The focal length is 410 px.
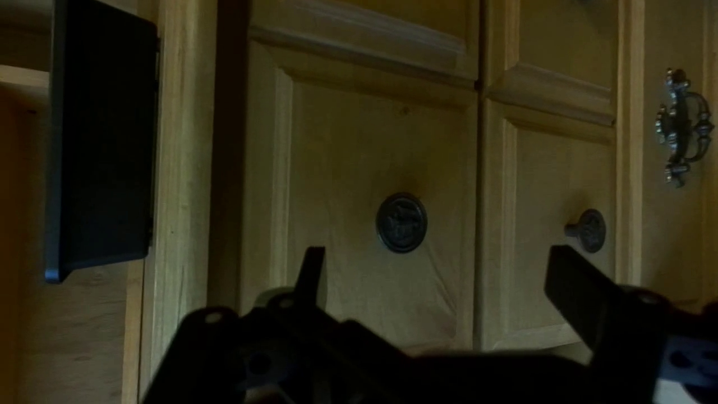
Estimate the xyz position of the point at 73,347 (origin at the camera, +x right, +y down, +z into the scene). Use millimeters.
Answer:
(-399, 197, 570)

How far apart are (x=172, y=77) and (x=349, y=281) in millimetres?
129

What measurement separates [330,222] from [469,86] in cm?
12.6

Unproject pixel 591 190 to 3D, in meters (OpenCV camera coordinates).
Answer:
(0.173, -0.011, 0.310)

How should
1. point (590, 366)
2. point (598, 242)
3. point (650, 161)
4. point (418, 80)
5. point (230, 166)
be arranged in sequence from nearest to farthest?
point (590, 366), point (230, 166), point (418, 80), point (598, 242), point (650, 161)

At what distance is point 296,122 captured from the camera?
0.200 meters

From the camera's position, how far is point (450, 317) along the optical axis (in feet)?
0.830

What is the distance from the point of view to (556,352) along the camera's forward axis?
313 millimetres

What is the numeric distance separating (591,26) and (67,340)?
2.331 feet

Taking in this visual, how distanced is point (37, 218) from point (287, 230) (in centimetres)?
52.1

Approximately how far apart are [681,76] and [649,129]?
2.64 inches

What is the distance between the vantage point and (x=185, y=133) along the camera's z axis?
0.172 meters

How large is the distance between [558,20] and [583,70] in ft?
0.141

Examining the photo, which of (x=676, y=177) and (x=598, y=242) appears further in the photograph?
(x=676, y=177)

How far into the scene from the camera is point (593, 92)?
0.316 m

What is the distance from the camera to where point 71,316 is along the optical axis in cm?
56.9

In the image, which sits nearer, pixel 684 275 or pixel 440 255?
pixel 440 255

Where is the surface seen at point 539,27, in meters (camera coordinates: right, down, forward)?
(0.123, -0.124, 0.286)

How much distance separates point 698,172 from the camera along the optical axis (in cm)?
38.1

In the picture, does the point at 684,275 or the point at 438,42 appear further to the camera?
the point at 684,275

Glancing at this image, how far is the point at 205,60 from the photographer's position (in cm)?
17.4

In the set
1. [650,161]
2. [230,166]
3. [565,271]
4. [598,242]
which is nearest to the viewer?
[565,271]

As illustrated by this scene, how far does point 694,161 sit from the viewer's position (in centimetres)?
36.1
